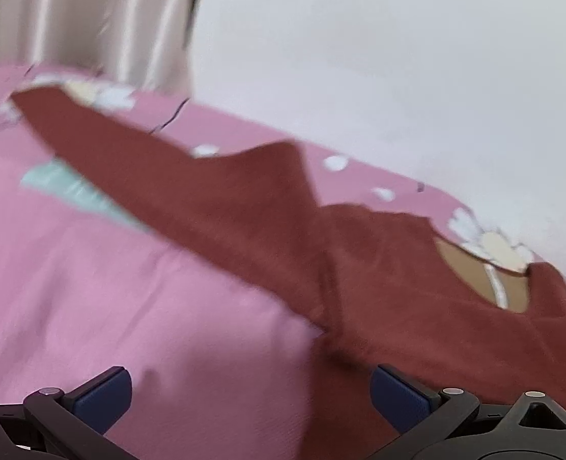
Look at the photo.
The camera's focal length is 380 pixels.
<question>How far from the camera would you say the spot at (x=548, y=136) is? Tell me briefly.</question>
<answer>About 42.6cm.</answer>
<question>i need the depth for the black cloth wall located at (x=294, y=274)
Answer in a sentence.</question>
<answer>This image doesn't seem to have a black cloth wall in it.</answer>
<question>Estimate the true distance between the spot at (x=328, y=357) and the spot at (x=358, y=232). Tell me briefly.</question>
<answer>Roughly 14.8cm.</answer>
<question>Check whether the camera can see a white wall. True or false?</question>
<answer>true</answer>
